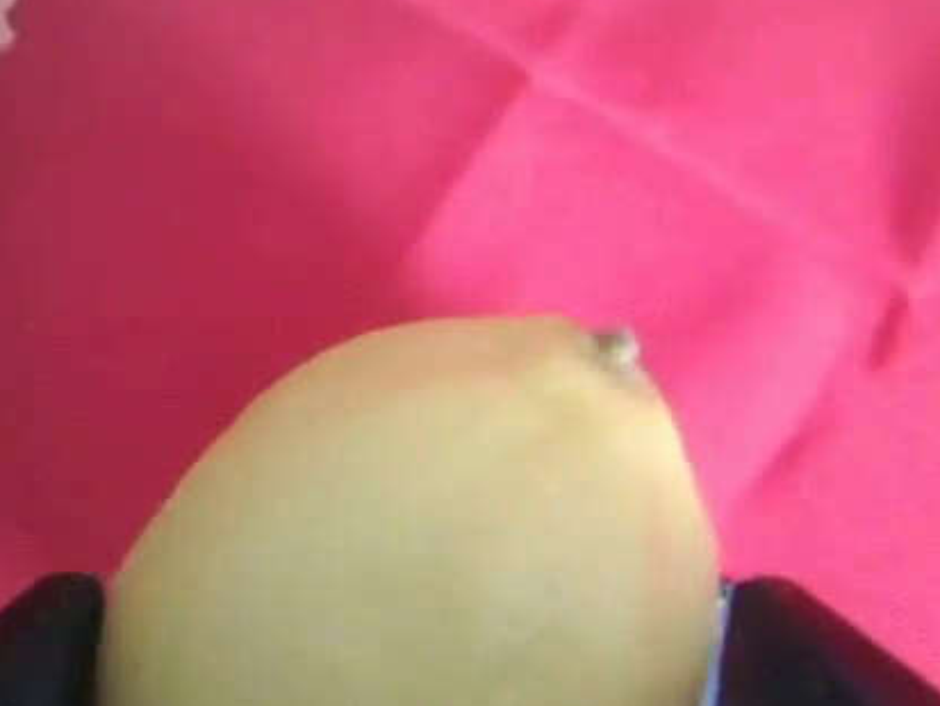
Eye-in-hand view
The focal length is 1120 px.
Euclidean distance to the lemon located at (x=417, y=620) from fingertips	26 mm
